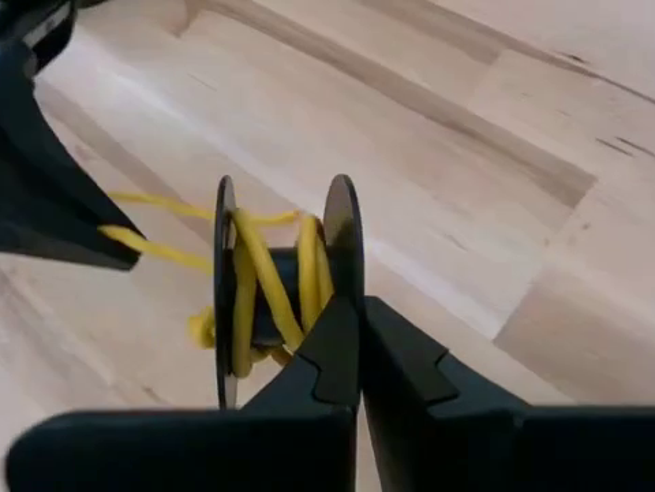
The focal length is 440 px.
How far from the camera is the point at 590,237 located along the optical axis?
0.196 m

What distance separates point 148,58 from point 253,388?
0.701ft

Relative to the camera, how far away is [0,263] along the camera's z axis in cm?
27.0

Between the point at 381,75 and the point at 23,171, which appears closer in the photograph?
the point at 23,171

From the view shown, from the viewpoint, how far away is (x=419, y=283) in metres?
0.209

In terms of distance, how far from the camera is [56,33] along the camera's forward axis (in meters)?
0.194

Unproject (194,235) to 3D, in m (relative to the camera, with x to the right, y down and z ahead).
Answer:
(-0.073, -0.006, 0.242)

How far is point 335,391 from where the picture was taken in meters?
0.062

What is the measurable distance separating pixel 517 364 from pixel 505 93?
12.8cm

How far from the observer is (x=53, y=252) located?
0.154 m

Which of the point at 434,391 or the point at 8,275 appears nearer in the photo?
the point at 434,391

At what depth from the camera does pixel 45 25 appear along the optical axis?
0.176 meters

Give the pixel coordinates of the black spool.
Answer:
(223,260)

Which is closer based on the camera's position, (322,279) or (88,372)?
(322,279)

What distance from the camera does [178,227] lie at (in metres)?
0.245

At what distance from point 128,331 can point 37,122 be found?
0.421 feet

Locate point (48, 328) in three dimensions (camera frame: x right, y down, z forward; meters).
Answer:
(-0.163, 0.048, 0.251)

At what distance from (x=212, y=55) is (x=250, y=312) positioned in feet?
0.682
